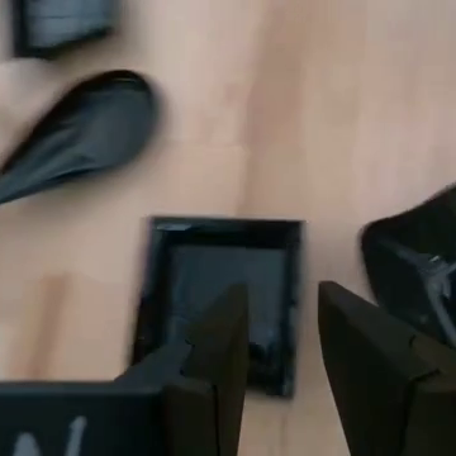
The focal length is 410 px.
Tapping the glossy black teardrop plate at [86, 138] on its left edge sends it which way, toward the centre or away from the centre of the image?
toward the centre
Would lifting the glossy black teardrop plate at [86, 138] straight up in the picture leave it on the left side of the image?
yes
